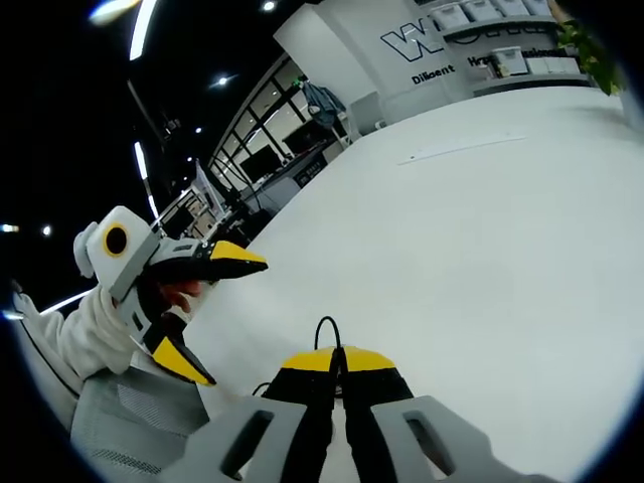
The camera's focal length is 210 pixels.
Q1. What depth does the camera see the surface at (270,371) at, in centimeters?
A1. 19.9 centimeters

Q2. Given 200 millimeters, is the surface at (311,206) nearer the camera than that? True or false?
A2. false

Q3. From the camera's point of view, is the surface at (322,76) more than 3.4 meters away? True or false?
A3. false

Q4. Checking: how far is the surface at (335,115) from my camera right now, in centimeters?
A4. 206.9 centimeters

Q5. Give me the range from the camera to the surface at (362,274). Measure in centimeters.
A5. 24.1 centimeters

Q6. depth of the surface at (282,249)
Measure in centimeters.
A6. 45.1 centimeters

